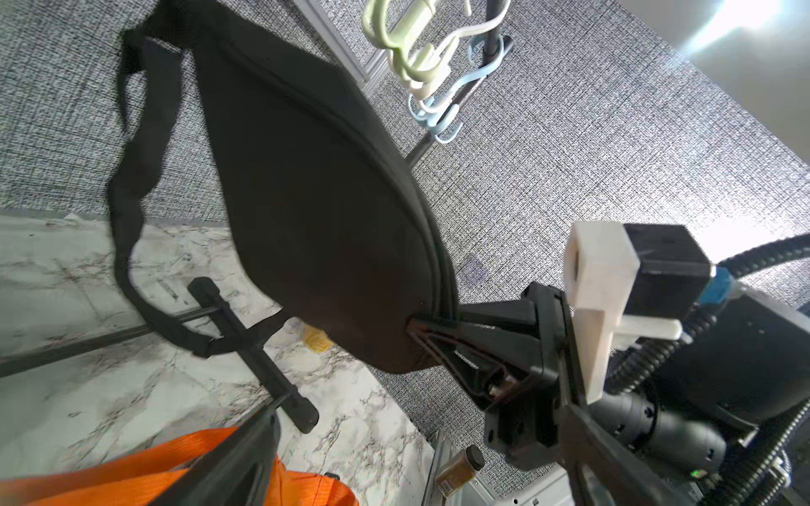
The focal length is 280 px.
To line the gripper up with the black bag at x=347, y=257, it needs to move 4.0 cm left.
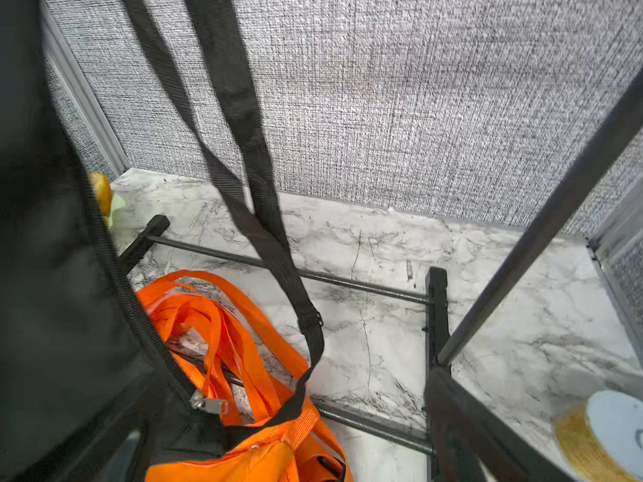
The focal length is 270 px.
To line the gripper up with the orange backpack at x=283, y=454, it needs to move 1.3 cm left.
